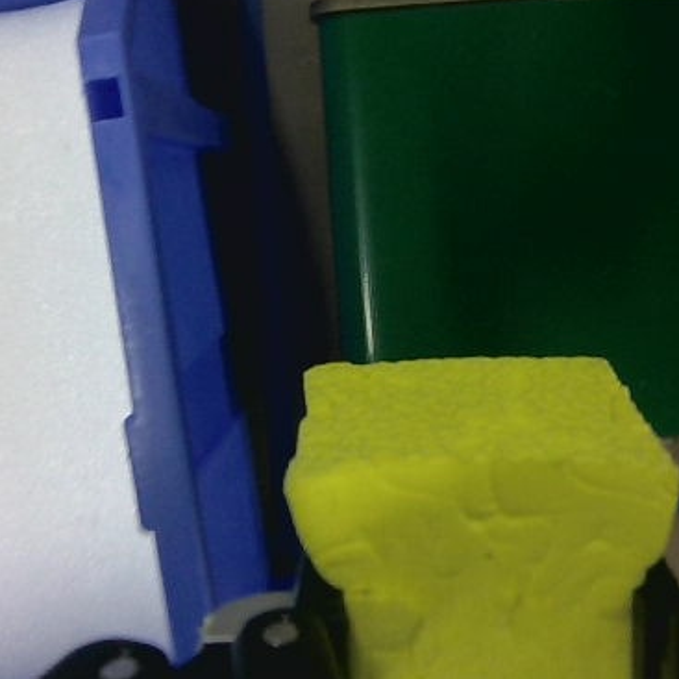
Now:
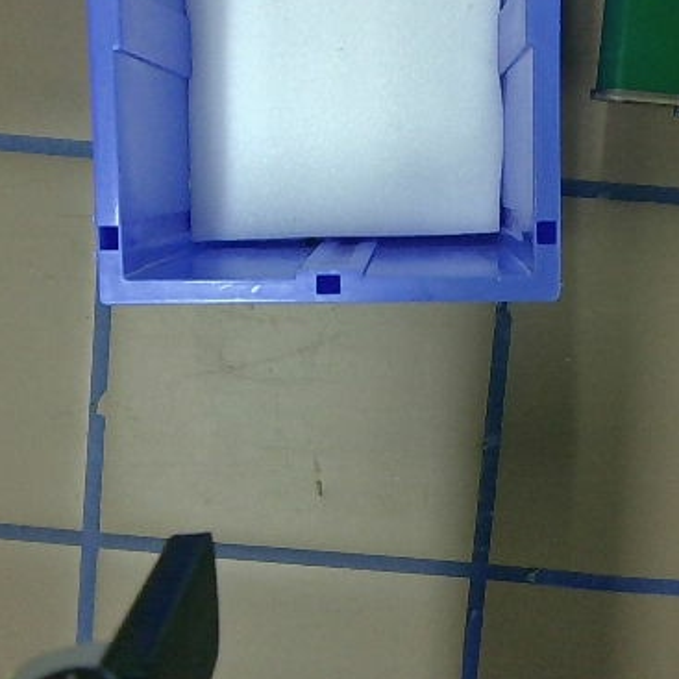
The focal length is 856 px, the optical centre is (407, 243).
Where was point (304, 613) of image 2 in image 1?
out of view
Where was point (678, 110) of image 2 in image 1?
hidden
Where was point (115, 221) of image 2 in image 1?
out of view
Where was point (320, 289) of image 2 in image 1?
out of view
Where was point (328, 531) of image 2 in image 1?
out of view
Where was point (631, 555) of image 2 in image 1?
out of view
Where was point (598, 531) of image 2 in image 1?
out of view
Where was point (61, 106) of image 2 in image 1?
out of view
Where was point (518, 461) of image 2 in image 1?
out of view
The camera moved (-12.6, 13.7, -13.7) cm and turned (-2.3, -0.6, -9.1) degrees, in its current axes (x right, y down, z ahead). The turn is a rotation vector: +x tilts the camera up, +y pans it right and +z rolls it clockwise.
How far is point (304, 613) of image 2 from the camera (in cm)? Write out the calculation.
Match in image 1: out of view, so can't triangulate
Estimated depth ~ 53.5 cm
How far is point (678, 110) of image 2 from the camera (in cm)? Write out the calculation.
Match in image 1: hidden, so can't triangulate
Estimated depth ~ 44.7 cm
